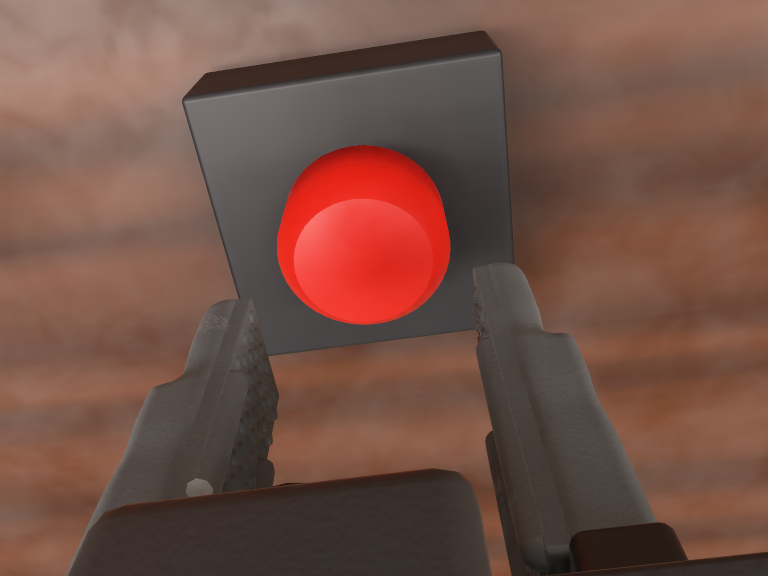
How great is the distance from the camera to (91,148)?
0.26 metres

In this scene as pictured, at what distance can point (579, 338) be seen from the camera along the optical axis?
1.004ft

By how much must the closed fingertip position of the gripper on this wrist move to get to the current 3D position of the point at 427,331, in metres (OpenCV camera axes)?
(0.019, 0.006, 0.101)

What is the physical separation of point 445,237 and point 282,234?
0.163 ft

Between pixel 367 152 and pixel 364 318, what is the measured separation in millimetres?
52

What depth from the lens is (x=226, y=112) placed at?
21.8 cm

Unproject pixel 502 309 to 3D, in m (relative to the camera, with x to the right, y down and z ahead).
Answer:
(0.022, 0.004, 0.132)

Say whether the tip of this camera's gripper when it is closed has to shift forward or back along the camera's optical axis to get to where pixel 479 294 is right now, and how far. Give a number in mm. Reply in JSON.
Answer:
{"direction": "back", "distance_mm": 19}

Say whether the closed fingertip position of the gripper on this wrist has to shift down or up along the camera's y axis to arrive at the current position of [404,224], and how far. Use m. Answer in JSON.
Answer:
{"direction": "up", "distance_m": 0.029}

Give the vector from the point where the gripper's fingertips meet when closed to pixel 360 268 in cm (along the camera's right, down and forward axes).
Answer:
(-0.4, -1.6, 4.9)

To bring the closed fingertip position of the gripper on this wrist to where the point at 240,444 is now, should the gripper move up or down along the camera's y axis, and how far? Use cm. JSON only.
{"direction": "down", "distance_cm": 1.8}

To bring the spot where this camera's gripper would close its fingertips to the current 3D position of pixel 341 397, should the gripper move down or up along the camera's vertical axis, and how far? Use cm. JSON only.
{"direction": "down", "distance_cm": 4.0}

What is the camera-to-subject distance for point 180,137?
259 mm

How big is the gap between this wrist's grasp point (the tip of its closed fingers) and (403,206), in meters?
0.06

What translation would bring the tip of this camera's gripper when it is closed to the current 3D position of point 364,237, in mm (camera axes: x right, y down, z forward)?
(-3, -25, 46)

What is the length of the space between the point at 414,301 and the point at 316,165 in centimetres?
5.3

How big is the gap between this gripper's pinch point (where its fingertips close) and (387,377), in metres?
0.16

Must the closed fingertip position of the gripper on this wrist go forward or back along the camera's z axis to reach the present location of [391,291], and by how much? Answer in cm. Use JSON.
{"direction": "forward", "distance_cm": 5.6}

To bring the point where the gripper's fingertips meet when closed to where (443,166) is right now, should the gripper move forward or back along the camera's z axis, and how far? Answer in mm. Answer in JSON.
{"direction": "forward", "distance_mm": 69}

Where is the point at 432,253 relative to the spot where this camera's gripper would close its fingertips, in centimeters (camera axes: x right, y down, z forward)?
(1.8, -2.1, 5.1)
